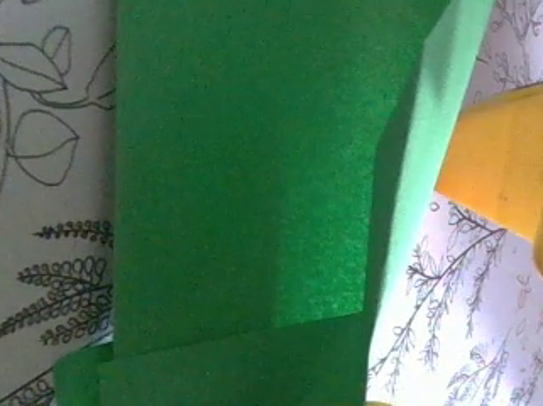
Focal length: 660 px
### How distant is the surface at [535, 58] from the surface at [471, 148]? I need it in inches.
4.2 in.

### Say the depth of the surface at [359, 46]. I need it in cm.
11.3 cm.

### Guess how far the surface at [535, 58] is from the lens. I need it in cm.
23.5 cm.

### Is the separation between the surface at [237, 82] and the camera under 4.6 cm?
No.

